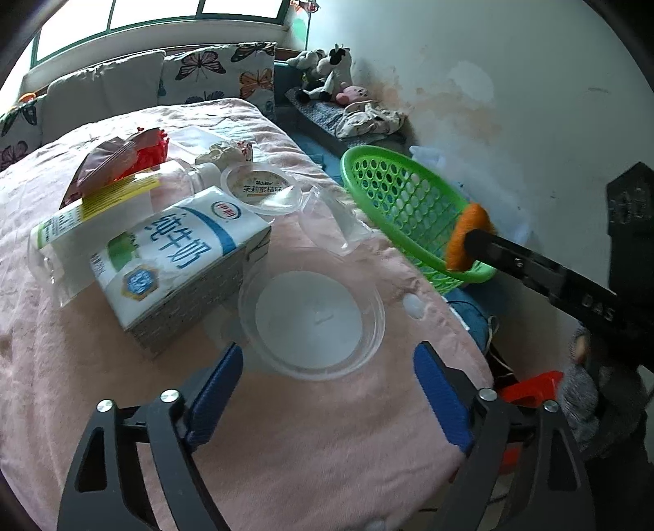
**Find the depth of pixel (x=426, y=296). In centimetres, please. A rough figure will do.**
Around 21 centimetres

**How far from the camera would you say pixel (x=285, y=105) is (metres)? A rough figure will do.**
Around 1.10 metres

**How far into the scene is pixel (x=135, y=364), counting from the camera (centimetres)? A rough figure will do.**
Around 11 centimetres

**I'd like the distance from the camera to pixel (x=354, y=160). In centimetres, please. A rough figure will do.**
Around 33 centimetres

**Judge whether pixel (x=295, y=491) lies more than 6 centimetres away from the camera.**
Yes

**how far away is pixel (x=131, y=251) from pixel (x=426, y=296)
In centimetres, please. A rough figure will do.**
Around 23 centimetres

